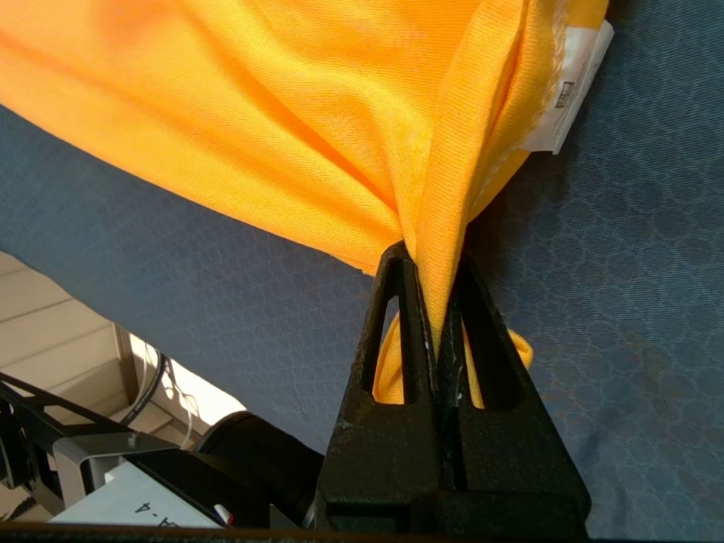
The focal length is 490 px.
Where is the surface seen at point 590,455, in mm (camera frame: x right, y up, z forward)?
(66, -53, 136)

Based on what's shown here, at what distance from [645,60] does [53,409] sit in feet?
2.11

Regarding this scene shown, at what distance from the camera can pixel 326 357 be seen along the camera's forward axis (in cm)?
19.9

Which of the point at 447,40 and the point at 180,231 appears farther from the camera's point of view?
the point at 180,231

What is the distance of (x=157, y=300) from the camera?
11.15 inches

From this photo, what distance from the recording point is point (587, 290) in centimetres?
11.9

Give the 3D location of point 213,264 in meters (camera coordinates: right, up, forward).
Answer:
(-0.069, 0.003, 0.230)

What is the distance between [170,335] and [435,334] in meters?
0.23

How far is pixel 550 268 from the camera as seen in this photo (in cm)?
12.3

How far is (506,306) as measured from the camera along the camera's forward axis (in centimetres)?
13.6

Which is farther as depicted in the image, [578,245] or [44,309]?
[44,309]

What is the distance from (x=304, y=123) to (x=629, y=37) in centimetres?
8.4

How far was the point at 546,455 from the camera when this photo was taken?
0.249 feet

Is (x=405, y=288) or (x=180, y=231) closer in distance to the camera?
(x=405, y=288)

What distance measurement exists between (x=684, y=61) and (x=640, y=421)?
0.09m

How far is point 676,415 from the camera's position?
4.52 inches

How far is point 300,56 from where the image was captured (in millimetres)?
140

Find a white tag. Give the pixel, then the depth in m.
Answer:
[569, 83], 0.098 m
